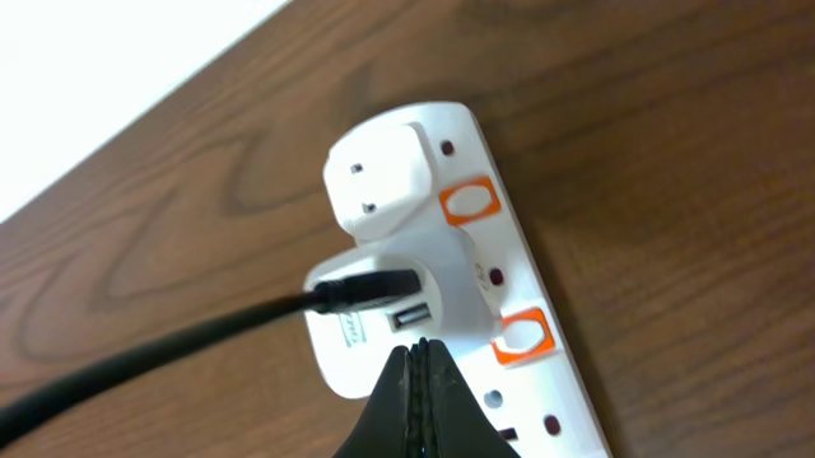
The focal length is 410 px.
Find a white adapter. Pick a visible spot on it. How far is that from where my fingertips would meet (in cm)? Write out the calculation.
Where the fingertips would meet: at (402, 378), depth: about 9.5 cm
White adapter: at (420, 202), depth: about 16.8 cm
Ahead = object depth - fingertip depth = 16.8 - 9.5 = 7.3 cm
Right of the fingertips: about 0.7 cm
Down from the fingertips: about -4.5 cm
Total distance = sqrt(ahead^2 + right^2 + down^2) = sqrt(7.3^2 + 0.7^2 + (-4.5)^2) = 8.6 cm
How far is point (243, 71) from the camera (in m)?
0.253
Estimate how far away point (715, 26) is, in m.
0.155
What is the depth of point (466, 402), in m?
0.065
